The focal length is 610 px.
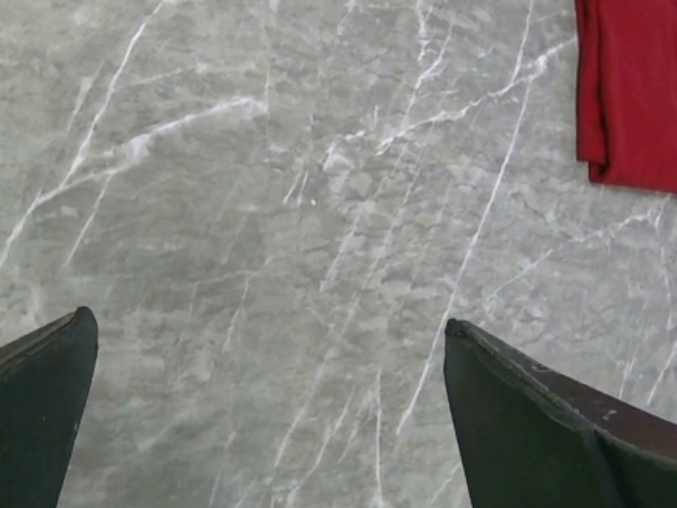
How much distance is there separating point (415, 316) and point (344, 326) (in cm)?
6.3

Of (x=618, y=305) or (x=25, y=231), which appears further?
(x=618, y=305)

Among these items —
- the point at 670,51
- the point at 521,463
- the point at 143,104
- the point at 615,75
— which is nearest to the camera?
the point at 521,463

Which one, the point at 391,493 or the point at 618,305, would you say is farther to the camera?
the point at 618,305

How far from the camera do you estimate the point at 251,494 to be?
14.47 inches

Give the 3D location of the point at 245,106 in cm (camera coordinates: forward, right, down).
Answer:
(38.7, -6.0, -9.5)

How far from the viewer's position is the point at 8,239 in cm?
30.2

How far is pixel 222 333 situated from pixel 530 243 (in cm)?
29.1

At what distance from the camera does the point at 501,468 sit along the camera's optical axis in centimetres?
11.2

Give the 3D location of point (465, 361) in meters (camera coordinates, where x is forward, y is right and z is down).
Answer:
(0.135, 0.027, 0.024)

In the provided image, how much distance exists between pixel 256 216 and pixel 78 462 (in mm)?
176

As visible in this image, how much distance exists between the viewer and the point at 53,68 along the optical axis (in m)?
0.321

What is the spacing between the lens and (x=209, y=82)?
14.71 inches

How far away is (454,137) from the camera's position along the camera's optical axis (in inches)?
19.24

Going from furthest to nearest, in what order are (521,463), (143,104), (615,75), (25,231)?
(615,75) > (143,104) > (25,231) > (521,463)

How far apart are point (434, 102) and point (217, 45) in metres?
0.182

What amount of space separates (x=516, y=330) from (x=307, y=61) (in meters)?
0.274

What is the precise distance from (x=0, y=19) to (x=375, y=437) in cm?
34.5

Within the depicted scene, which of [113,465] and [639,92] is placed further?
[639,92]

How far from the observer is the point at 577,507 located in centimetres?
8.2

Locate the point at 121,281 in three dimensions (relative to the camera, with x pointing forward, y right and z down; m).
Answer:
(0.334, -0.122, 0.015)

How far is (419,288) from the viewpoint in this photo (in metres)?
0.455

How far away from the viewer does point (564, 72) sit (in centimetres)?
57.6
